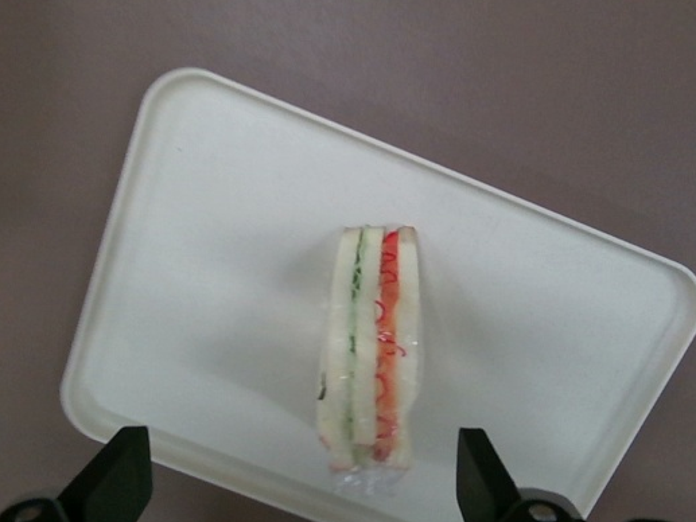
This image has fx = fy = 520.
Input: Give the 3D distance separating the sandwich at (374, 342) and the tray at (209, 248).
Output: Approx. 134 mm
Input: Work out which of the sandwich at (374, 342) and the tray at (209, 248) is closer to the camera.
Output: The sandwich
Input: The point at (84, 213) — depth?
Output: Approx. 345 mm
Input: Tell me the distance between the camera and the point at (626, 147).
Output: Approx. 321 mm
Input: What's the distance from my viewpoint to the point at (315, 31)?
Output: Approx. 315 mm
